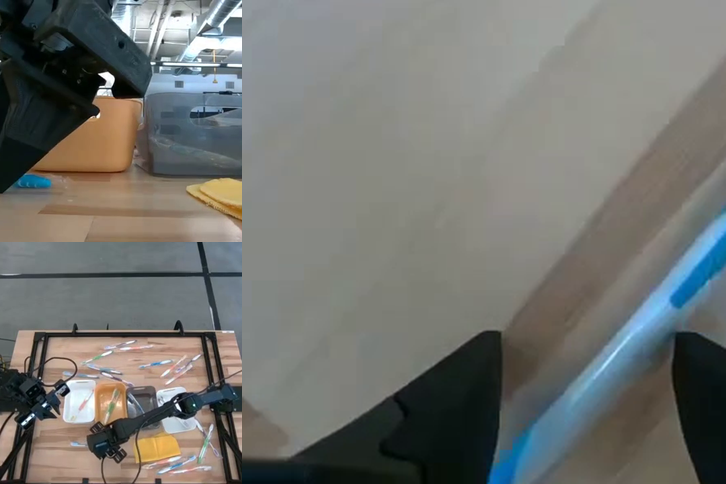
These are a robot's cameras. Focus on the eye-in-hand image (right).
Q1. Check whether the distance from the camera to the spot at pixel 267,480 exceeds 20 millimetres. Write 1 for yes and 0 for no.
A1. 1

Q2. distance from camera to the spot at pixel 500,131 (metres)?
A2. Approximately 0.111 metres.

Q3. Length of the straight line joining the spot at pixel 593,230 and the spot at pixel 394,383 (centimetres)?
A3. It's about 5.1 centimetres.

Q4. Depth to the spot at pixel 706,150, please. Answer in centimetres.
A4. Roughly 11.1 centimetres.

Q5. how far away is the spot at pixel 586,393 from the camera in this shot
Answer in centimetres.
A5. Its depth is about 10.8 centimetres.

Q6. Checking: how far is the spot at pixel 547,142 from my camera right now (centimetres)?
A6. I'd say 11.1 centimetres.

